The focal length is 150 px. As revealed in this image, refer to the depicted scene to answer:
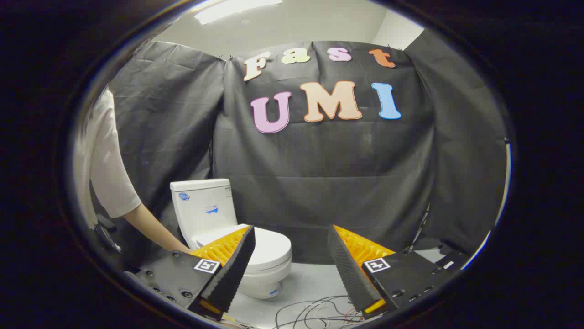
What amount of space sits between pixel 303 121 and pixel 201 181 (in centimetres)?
66.3

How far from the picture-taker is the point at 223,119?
3.154 ft

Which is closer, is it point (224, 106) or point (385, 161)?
point (385, 161)

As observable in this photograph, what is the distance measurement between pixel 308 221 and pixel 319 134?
2.025 ft

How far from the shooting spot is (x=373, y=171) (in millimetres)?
783

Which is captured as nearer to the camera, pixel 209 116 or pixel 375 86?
pixel 375 86

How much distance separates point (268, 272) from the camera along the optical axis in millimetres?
416

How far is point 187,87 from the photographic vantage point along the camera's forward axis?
67.4cm

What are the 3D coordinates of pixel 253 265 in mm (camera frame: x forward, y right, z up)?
(390, -141, -366)

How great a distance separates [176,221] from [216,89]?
3.588ft

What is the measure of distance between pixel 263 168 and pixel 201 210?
1.583 feet

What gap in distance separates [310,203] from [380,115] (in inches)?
28.74

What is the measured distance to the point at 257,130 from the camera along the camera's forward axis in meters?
0.931

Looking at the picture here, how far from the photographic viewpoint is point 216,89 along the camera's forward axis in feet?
2.864

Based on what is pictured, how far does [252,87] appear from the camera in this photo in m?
0.888

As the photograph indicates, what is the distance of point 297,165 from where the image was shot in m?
0.884

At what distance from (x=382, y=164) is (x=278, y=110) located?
0.719 meters

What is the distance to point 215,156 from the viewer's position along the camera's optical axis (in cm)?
96.9

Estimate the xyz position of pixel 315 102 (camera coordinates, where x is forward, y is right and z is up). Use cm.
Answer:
(77.4, 11.1, 44.6)

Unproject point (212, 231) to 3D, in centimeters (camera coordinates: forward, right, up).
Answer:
(62.0, -42.5, -35.7)

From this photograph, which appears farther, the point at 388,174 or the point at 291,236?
the point at 291,236
